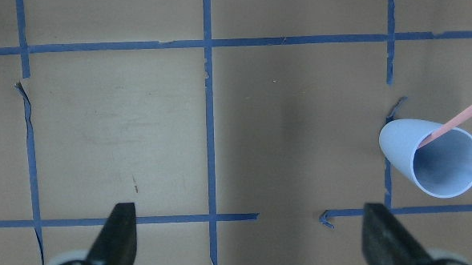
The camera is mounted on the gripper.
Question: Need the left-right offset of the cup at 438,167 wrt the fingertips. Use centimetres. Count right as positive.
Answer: +25.2

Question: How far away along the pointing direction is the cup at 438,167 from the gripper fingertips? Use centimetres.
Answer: 28.2

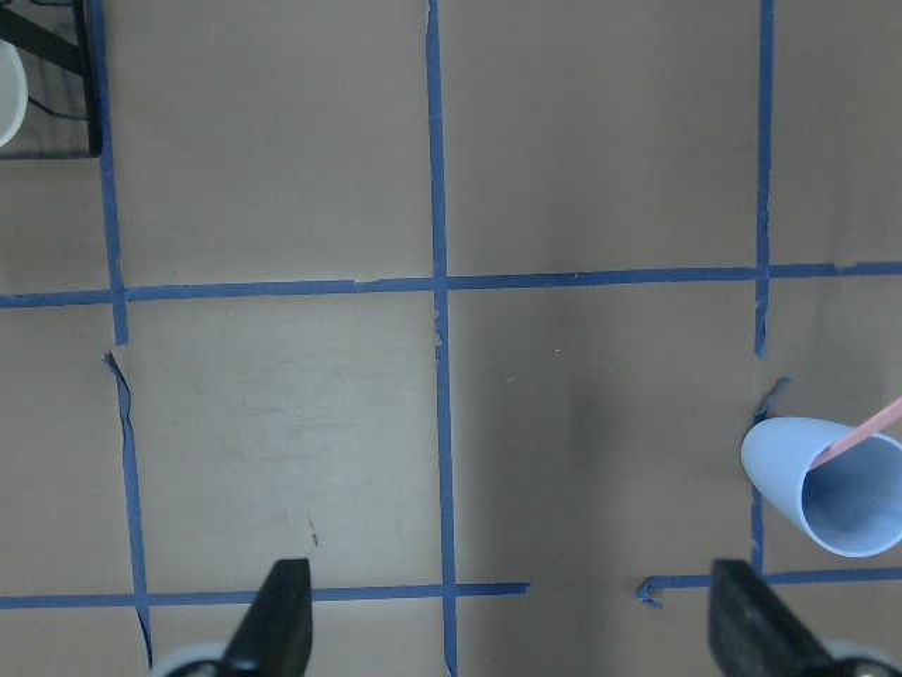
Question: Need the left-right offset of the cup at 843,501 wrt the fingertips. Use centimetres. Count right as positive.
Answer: +25.4

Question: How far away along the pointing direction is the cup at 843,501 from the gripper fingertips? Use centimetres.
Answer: 28.5

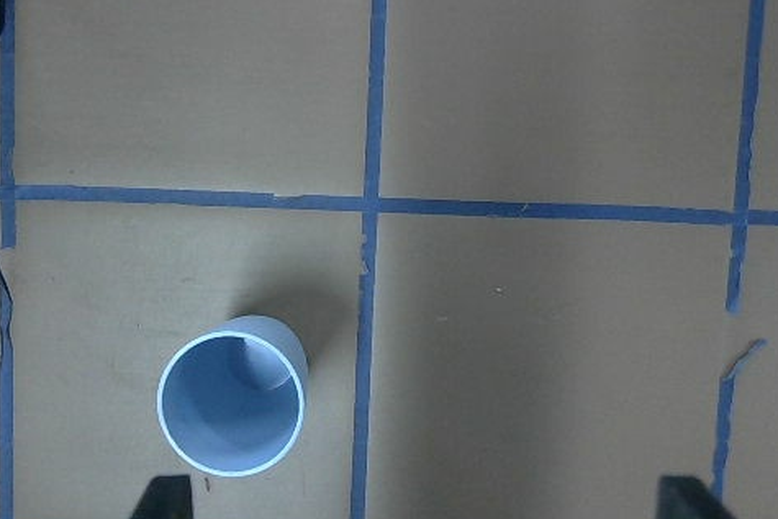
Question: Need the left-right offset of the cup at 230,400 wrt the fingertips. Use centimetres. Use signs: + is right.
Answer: -9.8

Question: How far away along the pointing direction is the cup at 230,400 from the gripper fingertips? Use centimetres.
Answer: 31.7

